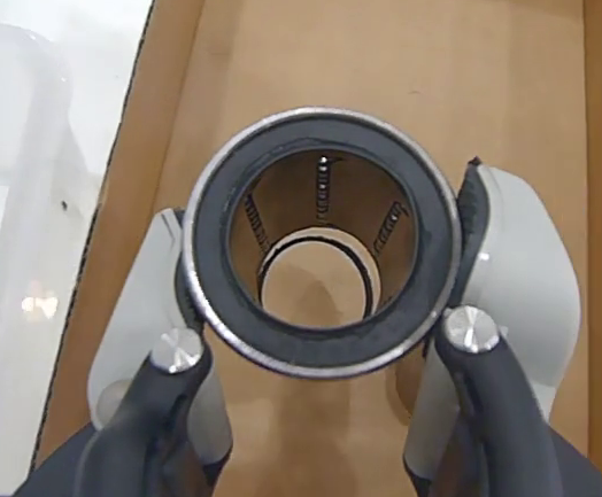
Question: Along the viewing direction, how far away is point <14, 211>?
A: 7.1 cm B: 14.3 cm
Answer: B

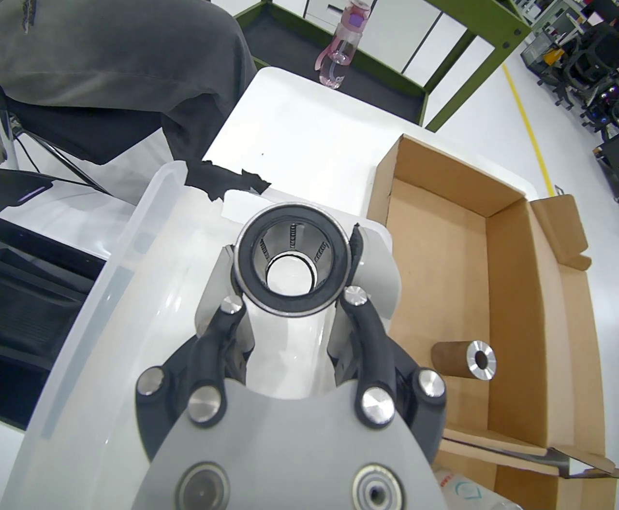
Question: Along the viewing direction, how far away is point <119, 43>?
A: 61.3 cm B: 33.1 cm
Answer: B

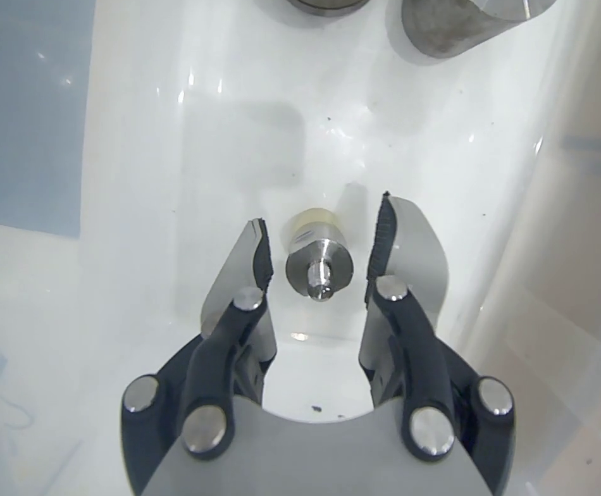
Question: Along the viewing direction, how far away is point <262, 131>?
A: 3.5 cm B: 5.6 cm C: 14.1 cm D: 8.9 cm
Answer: C

